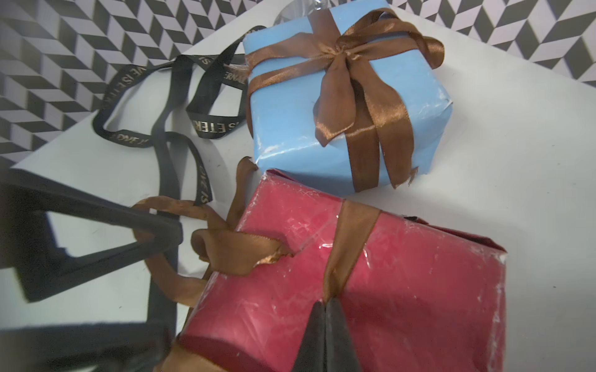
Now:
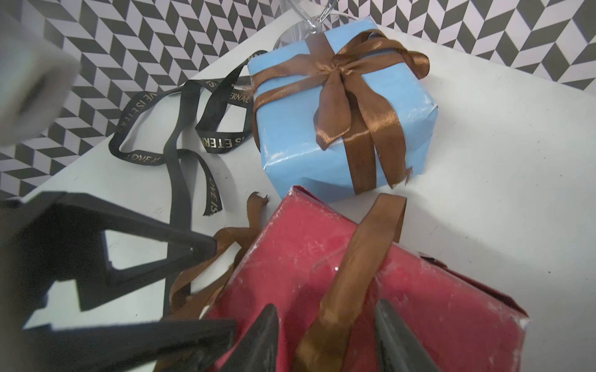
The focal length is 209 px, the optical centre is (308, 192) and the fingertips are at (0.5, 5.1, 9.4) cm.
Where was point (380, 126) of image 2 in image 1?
[387, 122]
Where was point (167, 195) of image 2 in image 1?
[154, 181]
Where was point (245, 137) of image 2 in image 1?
[239, 122]
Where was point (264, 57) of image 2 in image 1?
[261, 33]
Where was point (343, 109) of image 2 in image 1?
[347, 100]
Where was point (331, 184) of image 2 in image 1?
[329, 181]
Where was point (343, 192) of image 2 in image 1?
[342, 190]
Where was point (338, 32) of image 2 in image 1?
[346, 10]
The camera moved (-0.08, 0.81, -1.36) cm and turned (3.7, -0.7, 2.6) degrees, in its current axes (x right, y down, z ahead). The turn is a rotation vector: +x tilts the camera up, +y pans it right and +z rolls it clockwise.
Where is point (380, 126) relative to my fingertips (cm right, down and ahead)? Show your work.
In image 1: (387, 122)
Lens distortion: small
Without the rotation = (387, 122) rotated by (-3.7, 0.7, -2.6) degrees = (385, 133)
Parallax in y = 133 - 126 = 7 px, too small to triangulate
Depth ≈ 15.2 cm
Right of the camera ≈ 5.2 cm
Down from the camera ≈ -4.5 cm
Offset = (right, down, depth) - fingertips = (5.2, -4.5, 15.2) - (0.5, 5.1, 9.4) = (4.7, -9.6, 5.8) cm
Between the fingers? no
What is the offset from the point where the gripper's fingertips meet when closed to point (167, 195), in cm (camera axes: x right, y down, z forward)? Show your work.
In image 1: (154, 181)
Lens distortion: small
Without the rotation = (154, 181) rotated by (-3.7, 0.7, -2.6) degrees = (158, 201)
Parallax in x = 158 - 167 = -9 px, too small to triangulate
Depth ≈ 26.6 cm
Right of the camera ≈ -18.2 cm
Down from the camera ≈ 0.4 cm
Offset = (right, down, depth) - fingertips = (-18.2, 0.4, 26.6) - (0.5, 5.1, 9.4) = (-18.7, -4.7, 17.2) cm
Between the fingers? no
